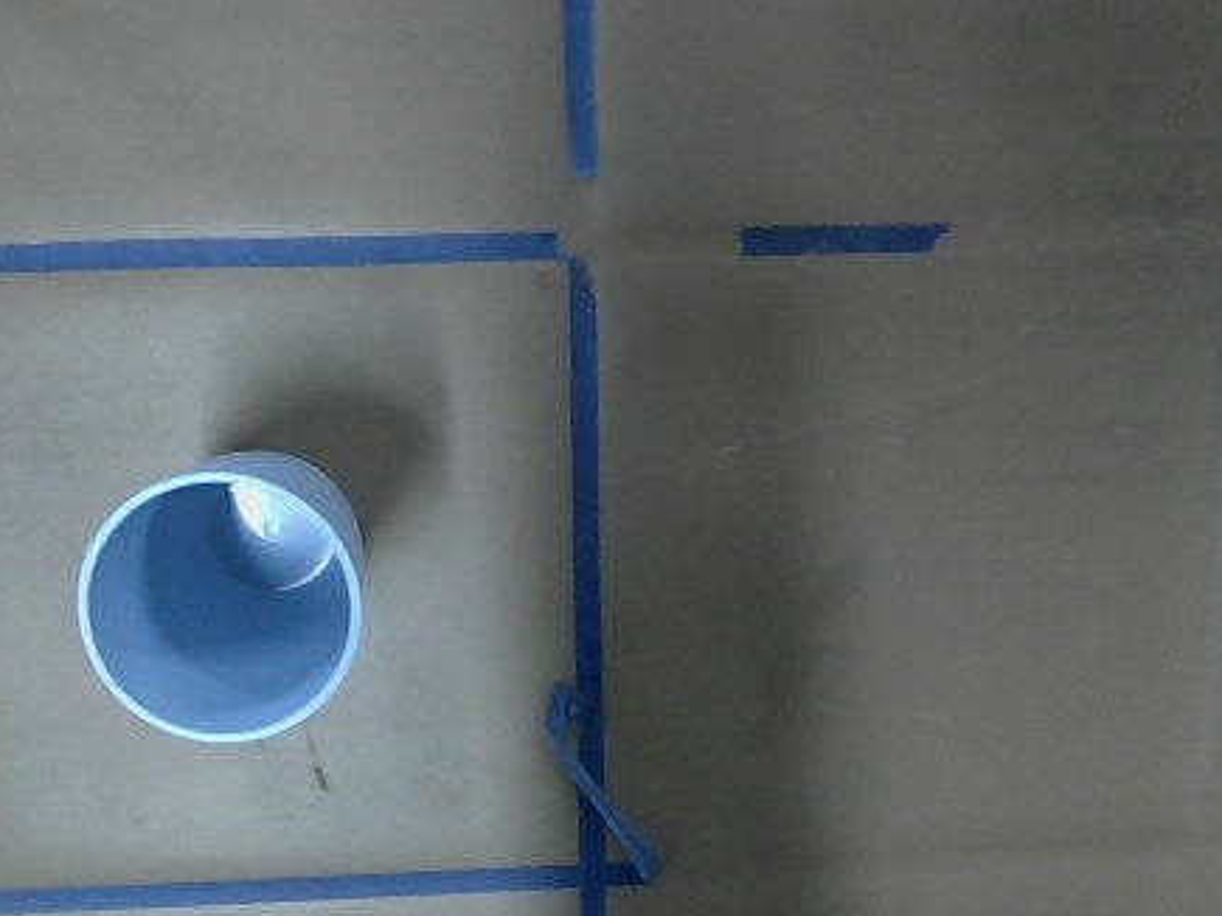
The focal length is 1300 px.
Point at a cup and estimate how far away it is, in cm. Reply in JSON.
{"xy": [223, 583], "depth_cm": 46.3}
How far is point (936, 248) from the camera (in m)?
0.460
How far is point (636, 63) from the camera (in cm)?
44.4
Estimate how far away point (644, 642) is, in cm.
48.3
